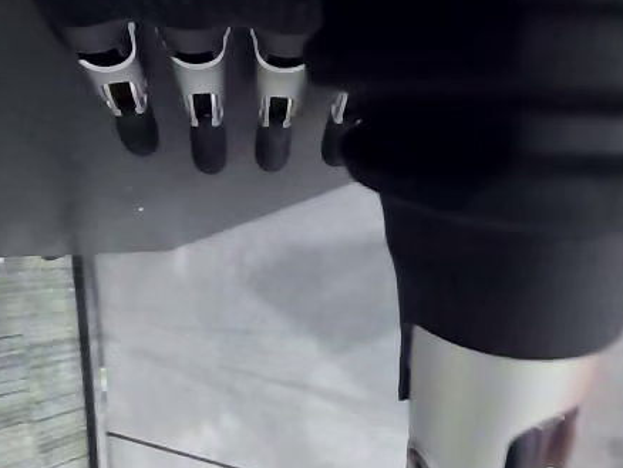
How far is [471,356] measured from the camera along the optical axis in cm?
12.3

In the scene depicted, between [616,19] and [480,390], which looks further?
[480,390]

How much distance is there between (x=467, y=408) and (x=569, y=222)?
71 millimetres

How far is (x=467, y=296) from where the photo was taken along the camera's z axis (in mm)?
112

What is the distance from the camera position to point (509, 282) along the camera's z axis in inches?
4.11

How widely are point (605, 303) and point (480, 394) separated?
0.142 feet

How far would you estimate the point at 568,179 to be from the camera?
0.09m

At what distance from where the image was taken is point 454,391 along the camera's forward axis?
133 mm

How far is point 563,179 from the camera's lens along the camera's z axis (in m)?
0.09

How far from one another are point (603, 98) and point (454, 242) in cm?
4.1

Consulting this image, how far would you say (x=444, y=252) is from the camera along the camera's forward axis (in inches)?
4.25

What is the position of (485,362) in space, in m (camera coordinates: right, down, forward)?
(0.047, 0.035, 0.121)

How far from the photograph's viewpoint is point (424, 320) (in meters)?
0.13

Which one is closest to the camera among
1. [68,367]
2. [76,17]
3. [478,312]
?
[76,17]

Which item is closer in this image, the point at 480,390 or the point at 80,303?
the point at 480,390

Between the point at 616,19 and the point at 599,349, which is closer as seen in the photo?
the point at 616,19

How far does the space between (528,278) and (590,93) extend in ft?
0.14

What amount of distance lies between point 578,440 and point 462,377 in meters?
0.22

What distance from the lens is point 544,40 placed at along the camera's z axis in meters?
0.07

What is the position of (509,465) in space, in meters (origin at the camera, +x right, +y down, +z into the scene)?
(0.061, 0.071, 0.137)

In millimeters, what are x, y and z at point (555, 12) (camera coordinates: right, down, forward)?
(39, -36, 70)

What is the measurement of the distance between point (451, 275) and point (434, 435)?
6.6cm

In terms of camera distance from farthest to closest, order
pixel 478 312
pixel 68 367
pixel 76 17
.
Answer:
pixel 68 367, pixel 478 312, pixel 76 17
